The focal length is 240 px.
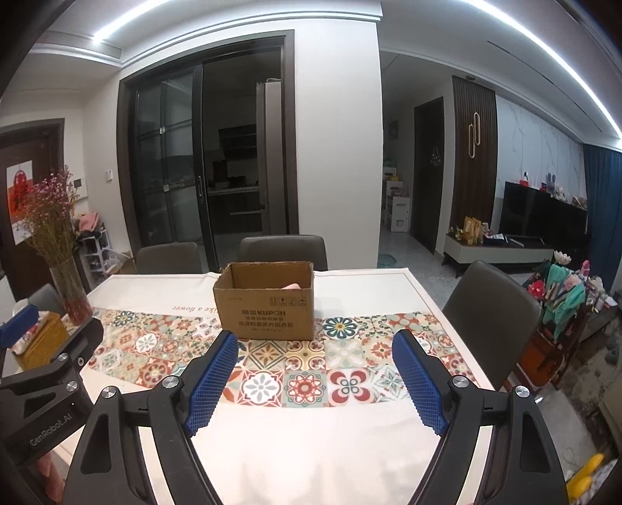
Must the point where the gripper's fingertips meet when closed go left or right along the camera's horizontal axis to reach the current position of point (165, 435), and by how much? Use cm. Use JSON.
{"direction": "left", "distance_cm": 4.6}

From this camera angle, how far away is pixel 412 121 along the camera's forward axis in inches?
118.61

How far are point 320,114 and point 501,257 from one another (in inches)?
96.78

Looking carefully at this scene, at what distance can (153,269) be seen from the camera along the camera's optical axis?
94.4cm

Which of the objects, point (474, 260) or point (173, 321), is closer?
point (173, 321)

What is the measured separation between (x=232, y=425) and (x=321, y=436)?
164mm

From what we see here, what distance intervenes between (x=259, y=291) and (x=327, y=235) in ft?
4.142

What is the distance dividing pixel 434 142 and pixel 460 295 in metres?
2.781

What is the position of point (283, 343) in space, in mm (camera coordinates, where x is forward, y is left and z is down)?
(568, 76, 186)

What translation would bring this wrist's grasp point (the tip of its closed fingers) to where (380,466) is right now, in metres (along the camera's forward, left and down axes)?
(0.148, -0.105, 0.284)

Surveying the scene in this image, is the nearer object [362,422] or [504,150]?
[362,422]

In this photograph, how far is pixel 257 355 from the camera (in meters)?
0.528

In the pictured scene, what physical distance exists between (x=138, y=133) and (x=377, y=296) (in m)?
2.214

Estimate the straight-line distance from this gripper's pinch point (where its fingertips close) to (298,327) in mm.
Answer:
437

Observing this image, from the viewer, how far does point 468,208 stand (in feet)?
7.652

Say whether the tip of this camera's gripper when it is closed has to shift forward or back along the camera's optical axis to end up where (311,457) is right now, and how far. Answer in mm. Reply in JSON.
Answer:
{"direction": "forward", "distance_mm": 173}

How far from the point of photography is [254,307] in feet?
1.736

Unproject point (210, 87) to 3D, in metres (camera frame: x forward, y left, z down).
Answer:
(2.432, 1.468, -2.535)

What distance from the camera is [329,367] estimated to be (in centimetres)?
49.1

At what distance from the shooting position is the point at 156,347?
1.709 ft

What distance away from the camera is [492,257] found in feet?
7.125

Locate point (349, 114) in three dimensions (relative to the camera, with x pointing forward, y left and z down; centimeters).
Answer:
(135.0, -22.9, -101.7)

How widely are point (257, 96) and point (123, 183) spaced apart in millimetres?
1355

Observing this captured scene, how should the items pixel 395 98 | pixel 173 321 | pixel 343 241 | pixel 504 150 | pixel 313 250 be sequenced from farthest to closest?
pixel 395 98 → pixel 504 150 → pixel 343 241 → pixel 313 250 → pixel 173 321

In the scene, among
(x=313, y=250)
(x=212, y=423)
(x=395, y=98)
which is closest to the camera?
(x=212, y=423)

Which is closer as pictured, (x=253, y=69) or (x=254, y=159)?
(x=253, y=69)

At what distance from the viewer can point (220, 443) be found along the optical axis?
31.3 centimetres
